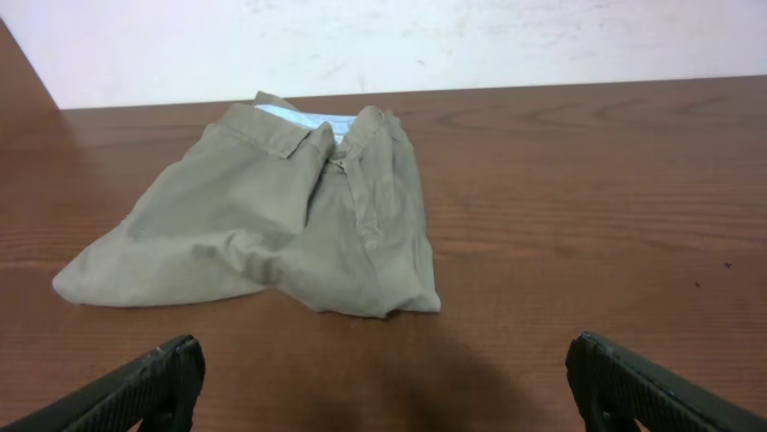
Lining my fingers up with the khaki shorts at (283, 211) takes a sideways move of 0.087 m left.
Ignoring sideways offset, the khaki shorts are ahead of the fingertips along the approach axis by 0.227 m.
